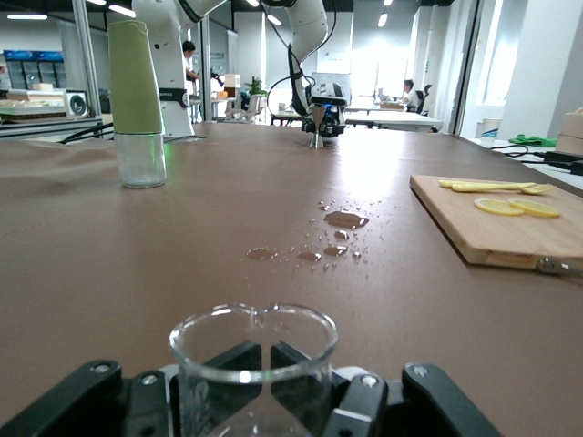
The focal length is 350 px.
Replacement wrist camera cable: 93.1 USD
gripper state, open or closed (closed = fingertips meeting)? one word Open
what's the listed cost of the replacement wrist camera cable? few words 93.1 USD
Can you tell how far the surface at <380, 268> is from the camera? About 32.1 cm.
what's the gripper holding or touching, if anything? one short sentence It appears to be holding a clear, empty-looking drinking glass.
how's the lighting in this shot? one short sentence It's brightly lit, with a glare spot on the table and blown-out windows in the background.
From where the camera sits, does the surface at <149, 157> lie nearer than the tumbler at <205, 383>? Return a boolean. False
